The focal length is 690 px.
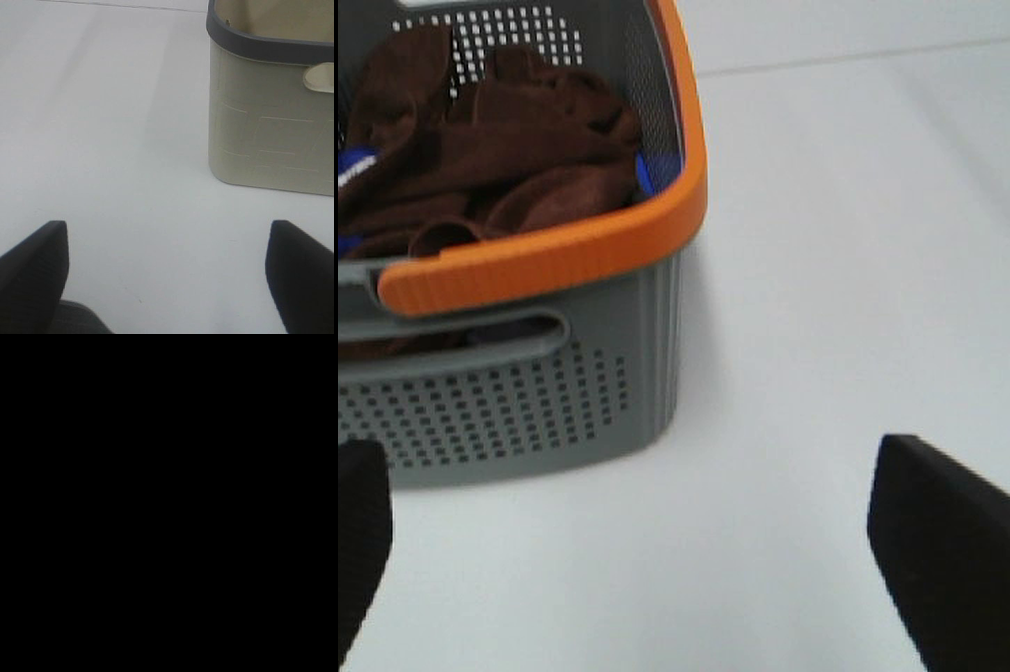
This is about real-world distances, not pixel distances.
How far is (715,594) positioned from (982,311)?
28.1 centimetres

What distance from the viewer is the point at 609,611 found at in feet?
1.228

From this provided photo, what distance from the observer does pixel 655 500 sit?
0.414 metres

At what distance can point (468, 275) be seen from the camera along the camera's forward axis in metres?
0.268

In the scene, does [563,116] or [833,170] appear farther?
[833,170]

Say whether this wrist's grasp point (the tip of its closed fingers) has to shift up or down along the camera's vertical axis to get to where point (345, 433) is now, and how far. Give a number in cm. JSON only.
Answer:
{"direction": "down", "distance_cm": 2.5}

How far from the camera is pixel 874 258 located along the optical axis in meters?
0.543

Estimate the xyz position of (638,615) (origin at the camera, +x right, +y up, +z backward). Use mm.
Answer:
(-19, -147, -373)

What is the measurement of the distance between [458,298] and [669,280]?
0.331 ft

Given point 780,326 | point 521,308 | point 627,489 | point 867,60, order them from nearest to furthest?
point 521,308 < point 627,489 < point 780,326 < point 867,60

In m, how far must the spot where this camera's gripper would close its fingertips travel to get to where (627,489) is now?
0.305

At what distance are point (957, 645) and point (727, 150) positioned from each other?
1.886 ft

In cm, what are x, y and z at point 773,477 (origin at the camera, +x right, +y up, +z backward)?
(6.0, -8.5, -42.4)

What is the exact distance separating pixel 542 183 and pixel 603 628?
0.256 metres

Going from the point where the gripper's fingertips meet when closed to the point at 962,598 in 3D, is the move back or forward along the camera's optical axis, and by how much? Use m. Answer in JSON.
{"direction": "back", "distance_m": 0.024}

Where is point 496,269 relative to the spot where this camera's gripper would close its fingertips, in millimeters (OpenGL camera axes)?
(-62, 53, -147)

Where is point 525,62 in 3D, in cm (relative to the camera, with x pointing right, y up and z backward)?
(-12.5, 22.9, -56.6)

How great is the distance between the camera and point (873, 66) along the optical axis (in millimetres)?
721

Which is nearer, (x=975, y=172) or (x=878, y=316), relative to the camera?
(x=878, y=316)

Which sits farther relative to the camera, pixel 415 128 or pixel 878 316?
pixel 878 316

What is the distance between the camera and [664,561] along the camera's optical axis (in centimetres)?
39.2

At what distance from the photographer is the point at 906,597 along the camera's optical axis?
114 mm

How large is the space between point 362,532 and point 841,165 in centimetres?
57.6

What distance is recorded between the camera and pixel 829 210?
57.9cm

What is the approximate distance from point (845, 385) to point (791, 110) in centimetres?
32.4

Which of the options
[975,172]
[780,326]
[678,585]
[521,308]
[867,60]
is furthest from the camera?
[867,60]

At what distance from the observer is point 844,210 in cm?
57.9
